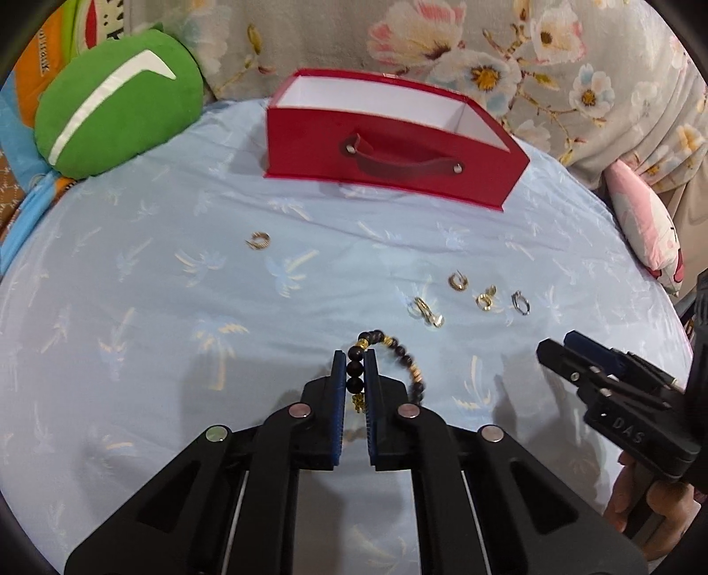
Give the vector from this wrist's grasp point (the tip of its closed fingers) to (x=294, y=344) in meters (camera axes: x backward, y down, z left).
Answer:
(-0.041, 0.003, 0.039)

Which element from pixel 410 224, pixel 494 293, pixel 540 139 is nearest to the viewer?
pixel 494 293

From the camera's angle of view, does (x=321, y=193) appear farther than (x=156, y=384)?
Yes

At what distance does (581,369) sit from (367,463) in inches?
5.46

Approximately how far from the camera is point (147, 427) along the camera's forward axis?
115 mm

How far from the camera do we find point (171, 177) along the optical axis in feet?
0.901

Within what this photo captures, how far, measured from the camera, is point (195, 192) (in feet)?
0.850

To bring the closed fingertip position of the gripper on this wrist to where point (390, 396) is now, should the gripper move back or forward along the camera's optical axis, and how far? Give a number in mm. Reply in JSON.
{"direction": "back", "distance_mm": 45}

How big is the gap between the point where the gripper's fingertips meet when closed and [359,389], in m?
0.019

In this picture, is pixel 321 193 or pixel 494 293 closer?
pixel 494 293

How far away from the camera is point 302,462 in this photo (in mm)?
61

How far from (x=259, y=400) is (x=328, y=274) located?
0.359ft

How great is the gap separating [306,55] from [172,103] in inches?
10.62

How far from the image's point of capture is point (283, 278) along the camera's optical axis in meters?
0.205

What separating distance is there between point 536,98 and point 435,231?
1.761ft

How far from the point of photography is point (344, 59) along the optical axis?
15.71 inches

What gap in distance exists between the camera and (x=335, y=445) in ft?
0.207

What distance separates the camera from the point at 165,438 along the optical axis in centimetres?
11.5

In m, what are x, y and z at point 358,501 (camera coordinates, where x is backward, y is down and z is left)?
(-0.116, 0.118, -0.002)

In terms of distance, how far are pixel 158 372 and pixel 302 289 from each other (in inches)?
4.79

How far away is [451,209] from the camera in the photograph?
31.4 centimetres

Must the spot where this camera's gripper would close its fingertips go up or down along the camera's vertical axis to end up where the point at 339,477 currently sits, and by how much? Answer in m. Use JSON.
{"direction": "down", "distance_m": 0.070}

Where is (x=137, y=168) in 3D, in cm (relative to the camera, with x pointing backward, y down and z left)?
(-28.9, -18.1, 33.1)

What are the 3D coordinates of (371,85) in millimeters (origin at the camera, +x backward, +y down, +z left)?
(-394, -365, -32)

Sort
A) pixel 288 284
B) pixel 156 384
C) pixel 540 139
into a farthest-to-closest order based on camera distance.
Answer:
pixel 540 139
pixel 288 284
pixel 156 384

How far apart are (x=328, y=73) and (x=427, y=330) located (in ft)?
1.501

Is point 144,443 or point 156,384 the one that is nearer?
point 144,443
